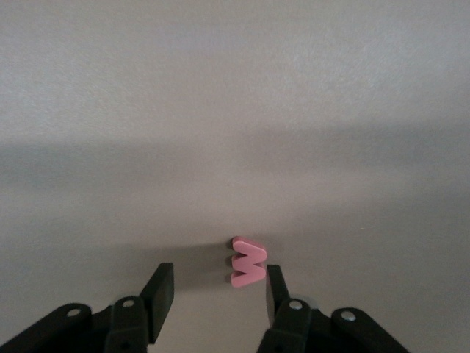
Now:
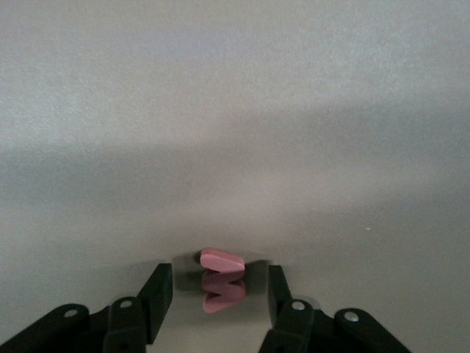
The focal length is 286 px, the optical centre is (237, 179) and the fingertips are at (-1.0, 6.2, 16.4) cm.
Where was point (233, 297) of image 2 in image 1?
[256, 275]
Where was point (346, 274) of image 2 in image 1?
[344, 265]
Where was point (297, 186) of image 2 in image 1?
[304, 190]
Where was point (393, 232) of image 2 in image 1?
[382, 232]
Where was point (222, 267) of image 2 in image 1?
[248, 251]
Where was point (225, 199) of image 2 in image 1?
[241, 196]
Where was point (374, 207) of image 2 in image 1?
[367, 212]
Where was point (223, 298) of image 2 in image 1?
[248, 276]
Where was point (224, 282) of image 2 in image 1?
[249, 263]
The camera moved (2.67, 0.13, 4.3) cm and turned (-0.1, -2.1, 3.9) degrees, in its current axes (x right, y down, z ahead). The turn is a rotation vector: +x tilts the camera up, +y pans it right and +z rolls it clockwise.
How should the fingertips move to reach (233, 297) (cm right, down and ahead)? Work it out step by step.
Same point in image 1: (256, 275)
Lens distortion: small
Corrected for the turn = (256, 275) rotated by (0.1, 2.1, -3.9) degrees = (273, 273)
Disparity in x = 273 - 233 = 40 px
Pixels from centre = 273 - 237 = 36 px
Depth = (focal length * move right - pixels from centre * move ahead) / disparity = (286 * 2.67 - 36 * 4.3) / 40 = (763.62 - 154.8) / 40 = 608.82 / 40 = 15.2 cm
Right of the camera = (x - centre x) * depth / focal length = (233 - 237) * 15.2 / 286 = -0.2 cm
Down from the camera = (y - centre y) * depth / focal length = (297 - 179) * 15.2 / 286 = 6.3 cm
Offset = (right, down, depth) - fingertips = (-0.2, 6.3, 15.2) - (-1.0, 6.2, 16.4) = (0.8, 0.1, -1.2) cm
If I closed now, would that point be between the fingertips? yes
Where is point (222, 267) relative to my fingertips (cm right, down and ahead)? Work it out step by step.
Same point in image 1: (248, 251)
Lens distortion: small
Corrected for the turn = (248, 251) rotated by (0.1, 2.1, -3.9) degrees = (263, 249)
Disparity in x = 263 - 222 = 41 px
Pixels from centre = 263 - 237 = 26 px
Depth = (focal length * move right - pixels from centre * move ahead) / disparity = (286 * 2.67 - 26 * 4.3) / 41 = (763.62 - 111.8) / 41 = 651.82 / 41 = 15.9 cm
Right of the camera = (x - centre x) * depth / focal length = (222 - 237) * 15.9 / 286 = -0.8 cm
Down from the camera = (y - centre y) * depth / focal length = (267 - 179) * 15.9 / 286 = 4.9 cm
Offset = (right, down, depth) - fingertips = (-0.8, 4.9, 15.9) - (-1.0, 6.2, 16.4) = (0.2, -1.3, -0.5) cm
If I closed now, would that point be between the fingertips? maybe
